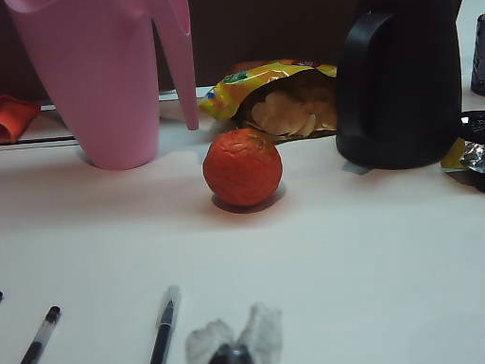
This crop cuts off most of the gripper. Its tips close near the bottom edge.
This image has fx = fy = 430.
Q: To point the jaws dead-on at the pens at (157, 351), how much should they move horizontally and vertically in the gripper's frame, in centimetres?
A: left: 6.7 cm, down: 15.1 cm
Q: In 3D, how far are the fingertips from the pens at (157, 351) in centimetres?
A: 20.2 cm
